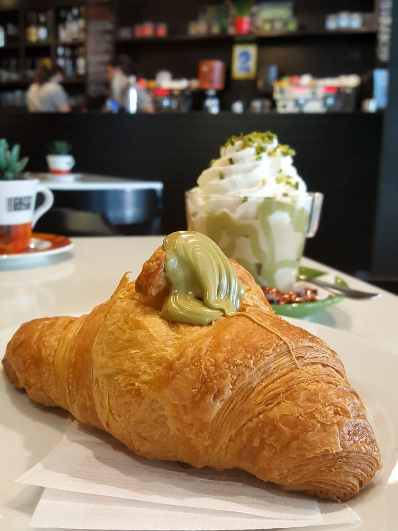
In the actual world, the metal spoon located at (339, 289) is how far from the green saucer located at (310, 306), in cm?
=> 6.4 cm
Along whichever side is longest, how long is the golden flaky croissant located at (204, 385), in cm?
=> 17.3 cm
